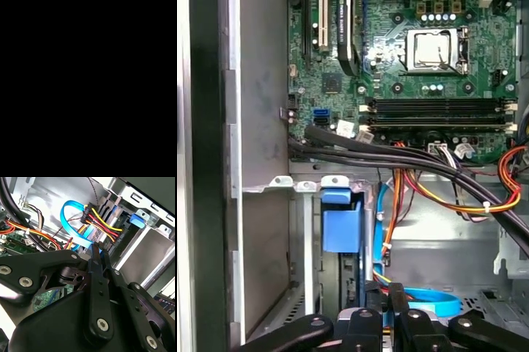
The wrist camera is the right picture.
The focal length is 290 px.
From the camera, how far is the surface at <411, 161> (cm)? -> Around 24.8 cm.
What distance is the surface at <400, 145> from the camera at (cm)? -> Depth: 27.9 cm.
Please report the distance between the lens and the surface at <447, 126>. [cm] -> 28.3 cm or so.
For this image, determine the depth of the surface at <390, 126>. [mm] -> Close to 289 mm.
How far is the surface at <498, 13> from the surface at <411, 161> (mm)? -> I'd say 196 mm.
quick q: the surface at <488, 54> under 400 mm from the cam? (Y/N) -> Y
